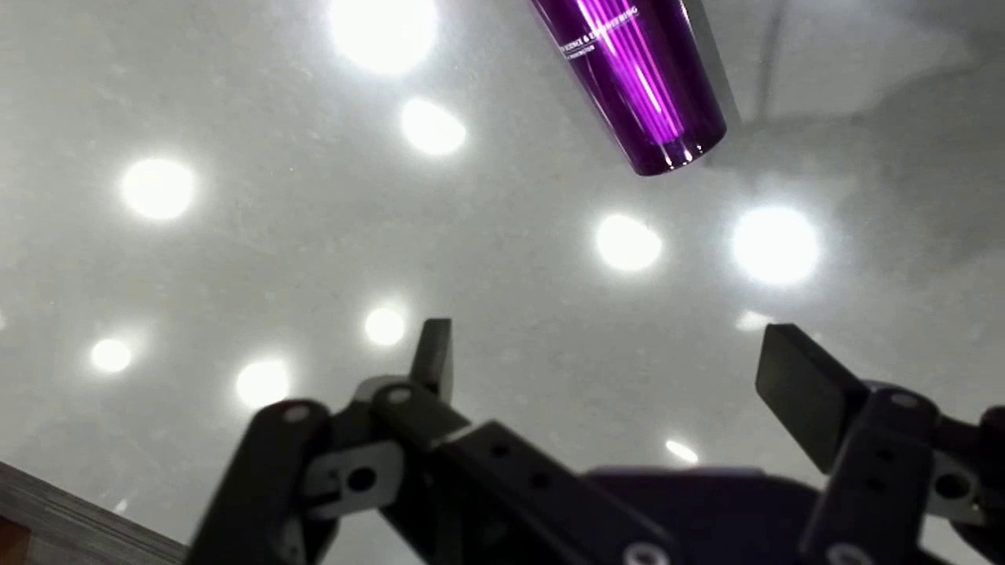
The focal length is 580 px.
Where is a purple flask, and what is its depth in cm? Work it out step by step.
Location: (626, 40)
Endpoints: (590, 93), (692, 33)
Size in pixels = √((692 - 590)² + (93 - 33)²) = 118 px
Real size ≈ 7.2 cm
Distance = focal length · real size / size in pixels = 580 · 7.2 / 118 = 35.4 cm
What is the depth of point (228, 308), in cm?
55.8
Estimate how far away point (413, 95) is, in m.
0.449
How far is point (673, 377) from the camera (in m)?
0.528
